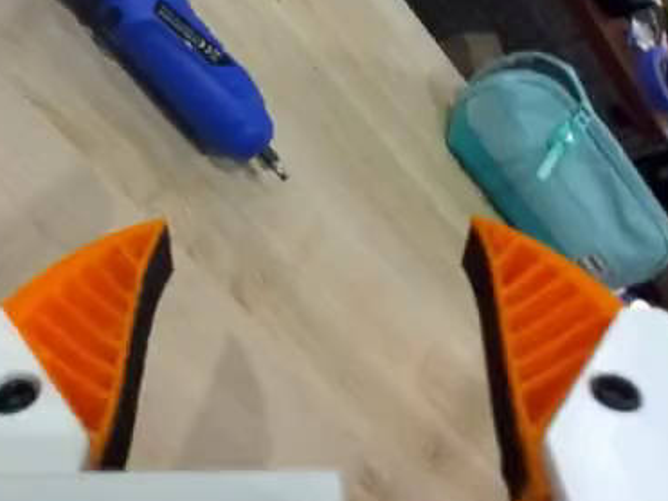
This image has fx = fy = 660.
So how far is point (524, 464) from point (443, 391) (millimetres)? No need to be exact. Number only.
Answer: 273
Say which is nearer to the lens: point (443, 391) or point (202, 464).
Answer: point (202, 464)
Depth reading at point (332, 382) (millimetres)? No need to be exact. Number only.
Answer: 297
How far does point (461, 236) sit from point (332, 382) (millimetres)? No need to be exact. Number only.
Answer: 96
